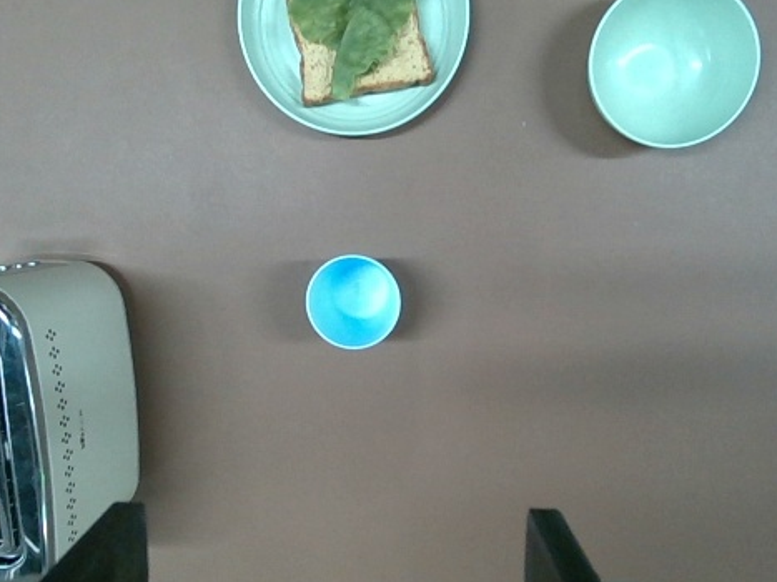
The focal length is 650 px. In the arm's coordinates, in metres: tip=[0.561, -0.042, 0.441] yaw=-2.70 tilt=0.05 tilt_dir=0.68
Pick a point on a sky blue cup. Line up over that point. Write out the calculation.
Sky blue cup: pixel (351, 293)
Going straight down, the gripper lands at: (388, 327)
Offset right in the picture ≈ -0.034 m
Offset up in the picture ≈ 0.026 m
Picture right, in the arm's axes = (cos(yaw), sin(yaw)) = (cos(-2.70), sin(-2.70)) = (-0.904, -0.427)
Picture up, in the arm's axes = (-sin(yaw), cos(yaw)) = (0.427, -0.904)
Move = offset right × picture right + offset up × picture up = -0.034 × (-0.904, -0.427) + 0.026 × (0.427, -0.904) = (0.042, -0.009) m
Goal = tip + move = (0.561, -0.042) + (0.042, -0.009) = (0.603, -0.051) m
Length of the move = √(0.042² + (-0.009)²) = 0.043 m
Lined up before moving (within 0.02 m)? 0.043 ≥ 0.02, so no
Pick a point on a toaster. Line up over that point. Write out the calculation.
Toaster: pixel (12, 355)
Going straight down, the gripper lands at: (388, 327)
Offset right in the picture ≈ -0.256 m
Offset up in the picture ≈ 0.002 m
Picture right, in the arm's axes = (cos(yaw), sin(yaw)) = (cos(-2.70), sin(-2.70)) = (-0.904, -0.427)
Picture up, in the arm's axes = (-sin(yaw), cos(yaw)) = (0.427, -0.904)
Move = offset right × picture right + offset up × picture up = -0.256 × (-0.904, -0.427) + 0.002 × (0.427, -0.904) = (0.232, 0.108) m
Goal = tip + move = (0.561, -0.042) + (0.232, 0.108) = (0.793, 0.066) m
Length of the move = √(0.232² + 0.108²) = 0.256 m
Lined up before moving (within 0.02 m)? 0.256 ≥ 0.02, so no
